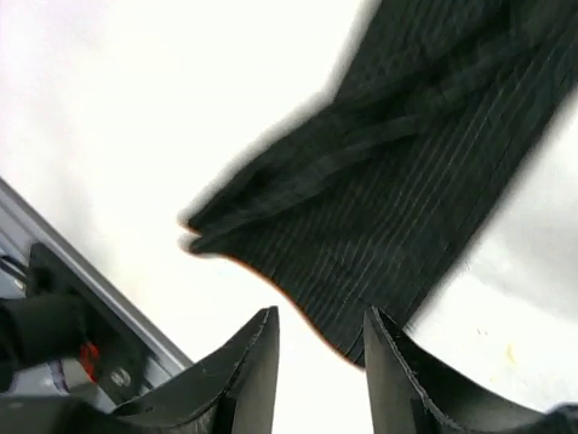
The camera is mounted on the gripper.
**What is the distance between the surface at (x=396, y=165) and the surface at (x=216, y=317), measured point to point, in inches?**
6.9

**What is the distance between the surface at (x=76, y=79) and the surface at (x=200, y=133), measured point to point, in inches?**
6.1

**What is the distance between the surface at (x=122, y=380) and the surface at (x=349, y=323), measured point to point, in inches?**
9.6

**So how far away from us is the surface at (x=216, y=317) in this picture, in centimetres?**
33.2

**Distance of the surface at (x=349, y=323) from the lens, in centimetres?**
25.6

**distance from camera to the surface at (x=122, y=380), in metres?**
0.408

